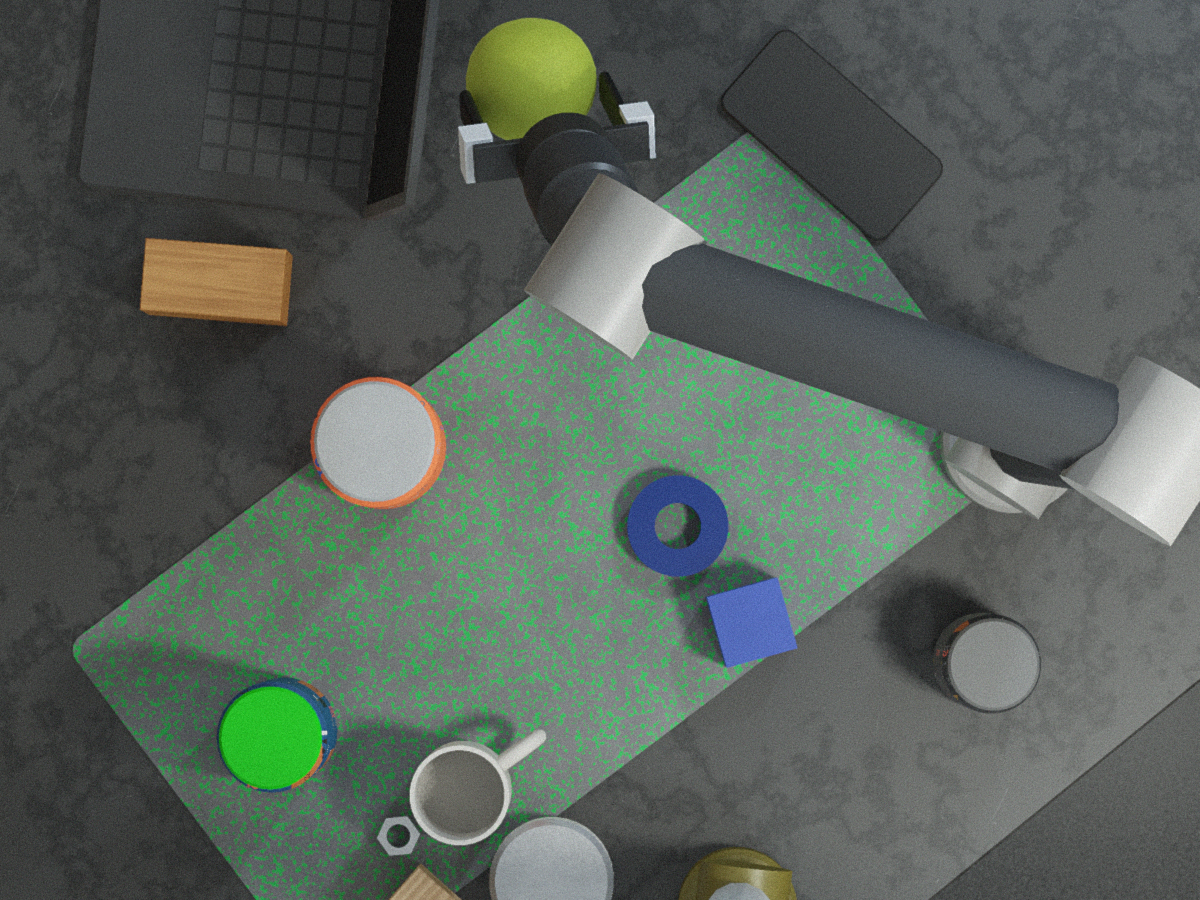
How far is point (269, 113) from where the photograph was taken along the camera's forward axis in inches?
126.37

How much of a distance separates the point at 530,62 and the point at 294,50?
39.5 cm

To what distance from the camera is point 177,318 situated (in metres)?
3.219

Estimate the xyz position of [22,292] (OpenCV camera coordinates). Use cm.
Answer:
(-40.0, -10.9, 322.0)

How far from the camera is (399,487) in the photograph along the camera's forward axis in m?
3.078

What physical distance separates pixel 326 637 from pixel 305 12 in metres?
0.432

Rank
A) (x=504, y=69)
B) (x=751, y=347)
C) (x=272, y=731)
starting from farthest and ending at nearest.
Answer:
1. (x=272, y=731)
2. (x=504, y=69)
3. (x=751, y=347)

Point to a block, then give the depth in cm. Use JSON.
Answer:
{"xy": [216, 282], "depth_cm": 315.0}

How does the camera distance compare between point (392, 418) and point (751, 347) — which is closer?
point (751, 347)

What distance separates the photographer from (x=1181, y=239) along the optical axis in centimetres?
322.1

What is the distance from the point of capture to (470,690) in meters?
3.211

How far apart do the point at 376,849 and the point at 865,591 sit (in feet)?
1.253

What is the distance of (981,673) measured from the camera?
3.104 metres

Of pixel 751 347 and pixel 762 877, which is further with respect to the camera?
pixel 762 877

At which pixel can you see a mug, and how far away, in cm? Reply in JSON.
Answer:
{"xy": [466, 789], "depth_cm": 320.5}

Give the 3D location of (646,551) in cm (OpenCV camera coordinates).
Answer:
(3.2, 7.0, 319.4)

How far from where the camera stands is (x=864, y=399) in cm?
265.7

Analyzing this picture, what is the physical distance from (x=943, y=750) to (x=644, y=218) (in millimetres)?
683

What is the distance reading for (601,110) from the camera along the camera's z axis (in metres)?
3.223
